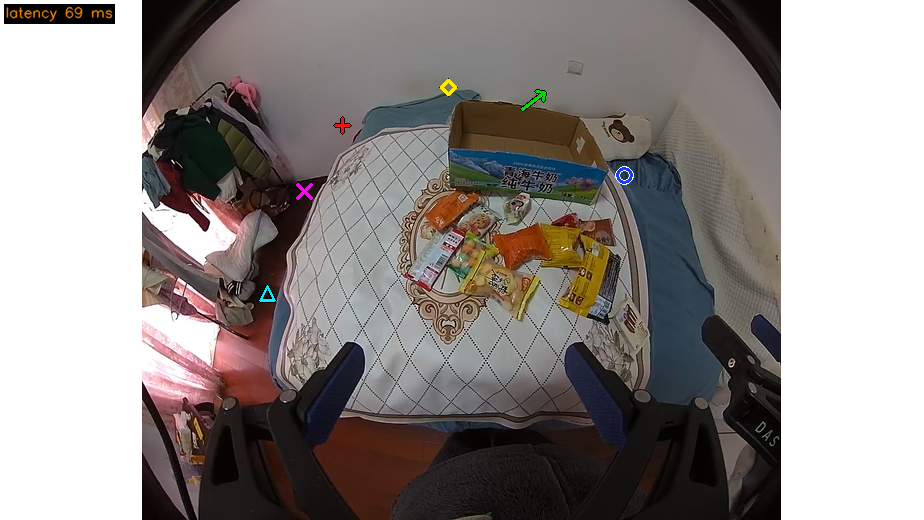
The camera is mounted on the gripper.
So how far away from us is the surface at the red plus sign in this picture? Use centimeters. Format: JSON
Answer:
{"answer_cm": 123.4}
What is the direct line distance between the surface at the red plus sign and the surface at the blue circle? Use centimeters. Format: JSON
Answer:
{"answer_cm": 165.3}
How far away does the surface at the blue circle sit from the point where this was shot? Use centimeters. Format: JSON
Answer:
{"answer_cm": 91.9}
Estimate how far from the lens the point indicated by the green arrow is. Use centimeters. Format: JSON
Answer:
{"answer_cm": 100.5}
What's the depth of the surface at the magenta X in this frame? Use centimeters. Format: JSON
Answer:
{"answer_cm": 163.0}
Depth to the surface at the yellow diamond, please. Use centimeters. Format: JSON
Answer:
{"answer_cm": 104.6}
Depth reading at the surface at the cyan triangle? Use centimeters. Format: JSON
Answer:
{"answer_cm": 127.0}
